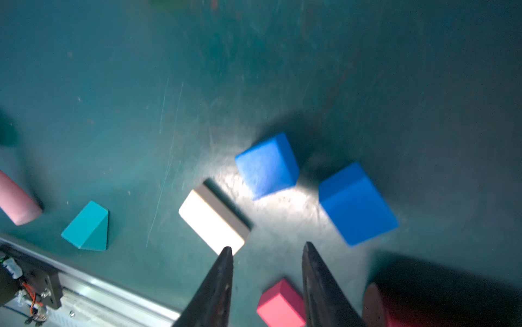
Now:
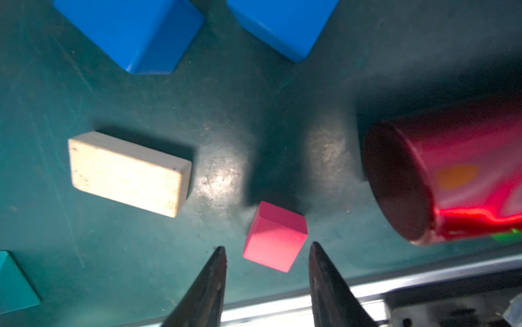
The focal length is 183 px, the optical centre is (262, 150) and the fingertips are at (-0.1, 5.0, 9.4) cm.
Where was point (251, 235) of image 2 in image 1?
[267, 300]
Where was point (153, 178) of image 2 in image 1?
[222, 230]
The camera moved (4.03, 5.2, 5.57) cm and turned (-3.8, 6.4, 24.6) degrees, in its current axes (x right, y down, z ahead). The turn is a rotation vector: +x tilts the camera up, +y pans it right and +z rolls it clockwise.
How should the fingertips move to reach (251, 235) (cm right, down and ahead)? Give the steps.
Match in image 1: (267, 300)
Lens distortion: small, but non-square pixels can throw off triangulation
Estimated depth: about 10.7 cm
Right of the camera: about -0.6 cm
Down from the camera: about 4.7 cm
From the fingertips = (right, down, depth) - fingertips = (-0.6, 4.7, 10.7) - (-0.1, 5.0, 9.4) = (-0.5, -0.3, 1.3) cm
If I closed now, would that point be between the fingertips? maybe
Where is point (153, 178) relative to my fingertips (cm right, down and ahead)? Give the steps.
Match in image 1: (222, 230)
Lens distortion: small
Without the rotation = (222, 230) rotated by (3.8, -6.4, -24.6) degrees = (237, 231)
Parallax in x = 237 - 153 = 84 px
Pixels from centre = 237 - 262 = -25 px
Depth = (focal length * move right - pixels from centre * move ahead) / parallax = (183 * 4.03 - (-25) * 5.57) / 84 = (737.49 - (-139.25)) / 84 = 876.74 / 84 = 10.4 cm
Right of the camera = (x - centre x) * depth / focal length = (153 - 262) * 10.4 / 183 = -6.2 cm
Down from the camera = (y - centre y) * depth / focal length = (178 - 150) * 10.4 / 183 = 1.6 cm
From the fingertips = (right, down, depth) - fingertips = (-6.2, 1.6, 10.4) - (-0.1, 5.0, 9.4) = (-6.1, -3.4, 1.0) cm
If I closed now, would that point be between the fingertips? no
